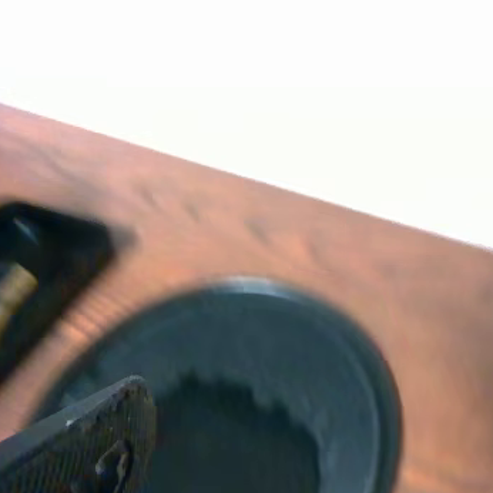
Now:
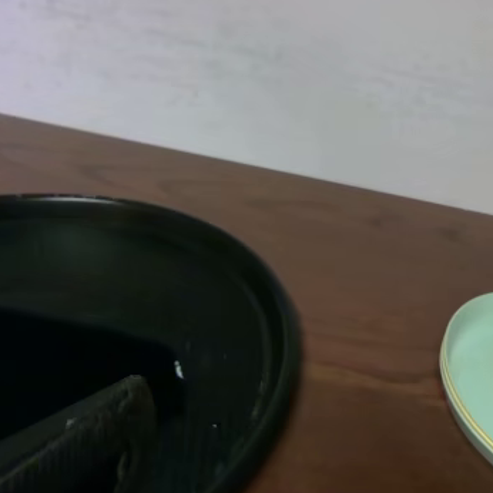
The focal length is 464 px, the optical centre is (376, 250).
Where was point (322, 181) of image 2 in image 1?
[446, 237]
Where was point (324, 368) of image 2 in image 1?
[415, 470]
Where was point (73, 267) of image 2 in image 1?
[253, 353]
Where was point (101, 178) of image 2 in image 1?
[269, 244]
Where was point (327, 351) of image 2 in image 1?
[420, 453]
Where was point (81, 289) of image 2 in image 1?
[259, 378]
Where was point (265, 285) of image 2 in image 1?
[381, 388]
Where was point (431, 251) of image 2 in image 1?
out of view
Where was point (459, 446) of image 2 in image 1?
out of view
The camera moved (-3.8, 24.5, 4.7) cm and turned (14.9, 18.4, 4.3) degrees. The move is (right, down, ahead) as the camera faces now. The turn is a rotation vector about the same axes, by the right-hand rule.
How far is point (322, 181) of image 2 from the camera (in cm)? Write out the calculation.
In image 1: (446, 237)
Lens distortion: small
Corrected for the turn = (446, 237) rotated by (-14.9, -18.4, -4.3) degrees = (298, 361)
Shift in y = 361 − 181 = 180 px
Pixels from centre = 361 − 250 = 111 px
Depth = (focal length × move down − pixels from centre × move ahead) / shift = (464 × 24.5 − 111 × 4.7) / 180 = (11368 − 521.7) / 180 = 10846.3 / 180 = 60.3 cm
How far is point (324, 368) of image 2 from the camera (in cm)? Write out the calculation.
In image 1: (415, 470)
Lens distortion: small
Corrected for the turn = (415, 470) rotated by (-14.9, -18.4, -4.3) degrees = (282, 652)
Shift in y = 652 − 368 = 284 px
Pixels from centre = 652 − 250 = 402 px
Depth = (focal length × move down − pixels from centre × move ahead) / shift = (464 × 24.5 − 402 × 4.7) / 284 = (11368 − 1889.4) / 284 = 9478.6 / 284 = 33.4 cm
